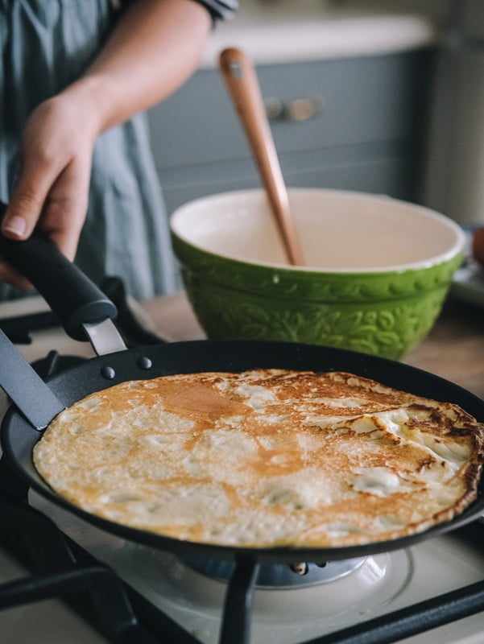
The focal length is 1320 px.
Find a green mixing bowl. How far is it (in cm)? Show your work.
Location: (337, 278)
Edges: (178, 258), (451, 278)
Span in the image = √((451 - 178)² + (278 - 258)²) = 274 px
True span ≈ 19.3 cm
Distance from the camera = focal length × true span / span in the image = 1320 × 19.3 / 274 = 93.0 cm
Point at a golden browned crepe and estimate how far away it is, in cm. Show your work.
Location: (266, 456)
Edges: (34, 453), (478, 463)
Span in the image = √((478 - 34)² + (463 - 453)²) = 444 px
True span ≈ 25.1 cm
Distance from the camera = focal length × true span / span in the image = 1320 × 25.1 / 444 = 74.6 cm
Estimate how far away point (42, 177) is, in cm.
96.6
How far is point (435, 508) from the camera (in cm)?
70.6
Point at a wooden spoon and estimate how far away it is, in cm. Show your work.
Location: (261, 142)
Edges: (230, 47), (299, 265)
Span in the image = √((299 - 230)² + (265 - 47)²) = 229 px
True span ≈ 17.1 cm
Distance from the camera = focal length × true span / span in the image = 1320 × 17.1 / 229 = 98.6 cm
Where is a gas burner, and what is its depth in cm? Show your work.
Location: (279, 571)
Edges: (183, 560), (361, 565)
Span in the image = √((361 - 183)² + (565 - 560)²) = 178 px
True span ≈ 9.9 cm
Distance from the camera = focal length × true span / span in the image = 1320 × 9.9 / 178 = 73.4 cm
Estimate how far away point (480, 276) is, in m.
1.07
